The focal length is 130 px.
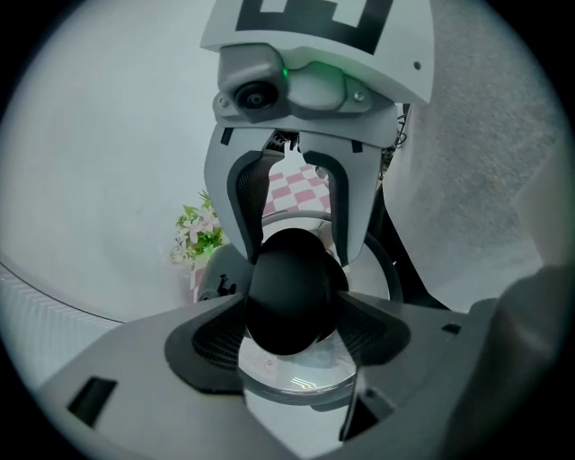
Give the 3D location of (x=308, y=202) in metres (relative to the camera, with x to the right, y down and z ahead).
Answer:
(0.076, -0.096, 0.523)

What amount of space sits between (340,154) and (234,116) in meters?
0.073

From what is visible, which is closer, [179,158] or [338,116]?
[338,116]

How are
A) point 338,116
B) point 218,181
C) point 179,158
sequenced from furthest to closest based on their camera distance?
point 179,158
point 218,181
point 338,116

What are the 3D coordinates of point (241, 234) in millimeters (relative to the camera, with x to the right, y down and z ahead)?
(-41, 6, 113)

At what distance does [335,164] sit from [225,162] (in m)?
0.081

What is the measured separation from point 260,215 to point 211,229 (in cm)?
26.4

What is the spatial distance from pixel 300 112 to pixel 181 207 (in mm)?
739

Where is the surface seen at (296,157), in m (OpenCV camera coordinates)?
(0.044, -0.401, 0.731)

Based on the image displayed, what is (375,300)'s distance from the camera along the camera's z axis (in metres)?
0.063

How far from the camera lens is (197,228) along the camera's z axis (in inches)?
12.28

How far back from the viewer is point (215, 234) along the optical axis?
34.2 cm

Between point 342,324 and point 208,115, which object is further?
point 208,115

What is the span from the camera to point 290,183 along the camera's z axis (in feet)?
1.999

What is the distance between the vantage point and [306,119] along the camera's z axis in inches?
2.80

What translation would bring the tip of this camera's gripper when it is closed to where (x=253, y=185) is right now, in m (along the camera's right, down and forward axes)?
(-0.040, -0.090, 0.006)

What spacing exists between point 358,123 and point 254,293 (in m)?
0.130

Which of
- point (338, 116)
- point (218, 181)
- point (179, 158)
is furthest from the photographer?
point (179, 158)

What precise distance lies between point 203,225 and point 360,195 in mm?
363

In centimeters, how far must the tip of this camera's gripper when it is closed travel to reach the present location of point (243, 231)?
6.9

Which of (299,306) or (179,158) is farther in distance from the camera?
(179,158)

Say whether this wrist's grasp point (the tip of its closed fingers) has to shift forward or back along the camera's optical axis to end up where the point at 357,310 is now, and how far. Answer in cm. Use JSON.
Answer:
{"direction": "back", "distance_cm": 4.8}

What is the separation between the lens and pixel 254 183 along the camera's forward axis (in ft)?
0.382

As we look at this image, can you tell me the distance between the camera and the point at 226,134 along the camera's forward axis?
8.4 centimetres

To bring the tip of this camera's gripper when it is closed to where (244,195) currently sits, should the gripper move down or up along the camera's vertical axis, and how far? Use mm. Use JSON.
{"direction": "up", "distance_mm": 80}

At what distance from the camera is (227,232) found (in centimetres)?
11.5

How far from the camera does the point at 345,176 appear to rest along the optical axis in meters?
0.088
